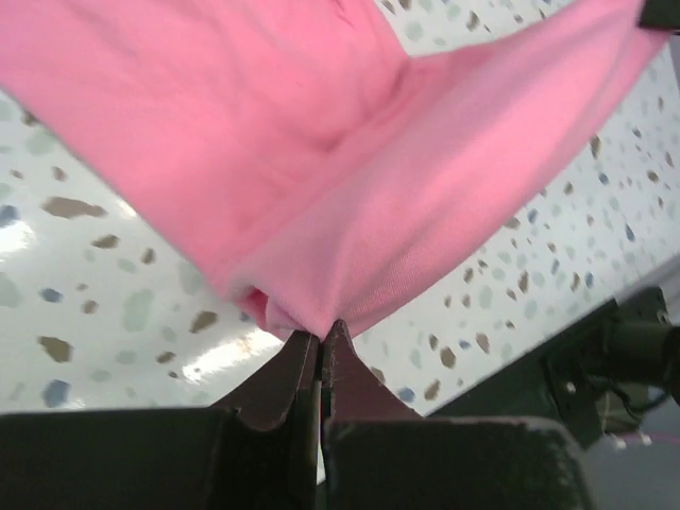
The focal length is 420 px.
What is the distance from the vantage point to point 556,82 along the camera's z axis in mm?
162

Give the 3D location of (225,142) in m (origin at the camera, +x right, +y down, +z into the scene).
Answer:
(-0.082, -0.078, 0.280)

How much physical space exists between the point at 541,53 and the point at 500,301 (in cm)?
25.8

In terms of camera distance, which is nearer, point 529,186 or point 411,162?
point 411,162

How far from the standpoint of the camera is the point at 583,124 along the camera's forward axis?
17.3 cm

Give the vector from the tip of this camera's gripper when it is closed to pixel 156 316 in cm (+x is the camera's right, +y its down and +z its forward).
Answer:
(-11.1, 1.2, 11.1)

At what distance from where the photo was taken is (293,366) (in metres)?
0.098

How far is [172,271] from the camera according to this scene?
0.264m

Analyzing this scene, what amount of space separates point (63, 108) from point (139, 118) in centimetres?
4.1

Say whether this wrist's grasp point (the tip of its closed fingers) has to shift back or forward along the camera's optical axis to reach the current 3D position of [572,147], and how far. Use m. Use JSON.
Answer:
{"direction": "forward", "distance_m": 0.026}

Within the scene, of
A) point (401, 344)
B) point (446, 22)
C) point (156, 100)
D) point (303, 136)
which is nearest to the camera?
point (156, 100)

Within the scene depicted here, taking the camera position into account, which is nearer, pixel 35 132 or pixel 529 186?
pixel 529 186

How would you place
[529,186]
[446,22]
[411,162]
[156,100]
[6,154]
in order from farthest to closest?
1. [446,22]
2. [156,100]
3. [6,154]
4. [529,186]
5. [411,162]

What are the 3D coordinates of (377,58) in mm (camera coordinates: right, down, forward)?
(25, -159, 328)

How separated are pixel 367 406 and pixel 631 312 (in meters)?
0.480

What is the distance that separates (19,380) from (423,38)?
14.90 inches

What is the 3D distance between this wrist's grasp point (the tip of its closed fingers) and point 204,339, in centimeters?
15.2

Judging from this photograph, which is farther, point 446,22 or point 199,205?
point 446,22

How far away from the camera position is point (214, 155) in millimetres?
277

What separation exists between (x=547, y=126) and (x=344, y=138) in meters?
0.172

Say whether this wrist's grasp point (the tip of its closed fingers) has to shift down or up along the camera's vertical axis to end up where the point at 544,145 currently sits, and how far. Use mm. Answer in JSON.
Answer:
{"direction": "up", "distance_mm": 70}

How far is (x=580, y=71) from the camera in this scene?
16.6 centimetres

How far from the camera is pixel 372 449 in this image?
0.104 ft

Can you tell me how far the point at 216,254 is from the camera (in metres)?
0.273

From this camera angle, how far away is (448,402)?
351 mm

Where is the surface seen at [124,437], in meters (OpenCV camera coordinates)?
(-0.018, 0.014, 0.032)
